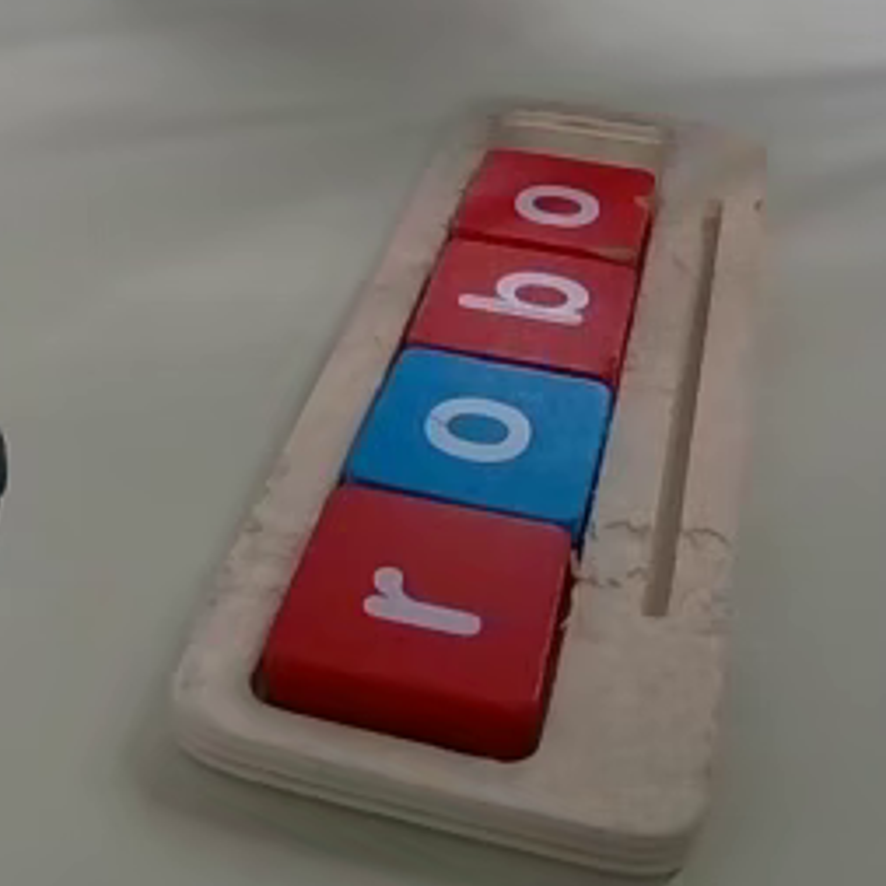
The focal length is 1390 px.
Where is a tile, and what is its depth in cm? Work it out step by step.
Position in the image: (418, 621)
Endpoints: (288, 595), (552, 648)
Size in pixels = √((552 − 288)² + (648 − 595)²) = 269 px
Actual size ≈ 3.2 cm
Depth = focal length × actual size ÷ size in pixels = 1390 × 3.2 ÷ 269 = 16.5 cm
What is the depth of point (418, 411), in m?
0.20
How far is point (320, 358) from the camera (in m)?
0.22
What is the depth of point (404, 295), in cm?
22.3
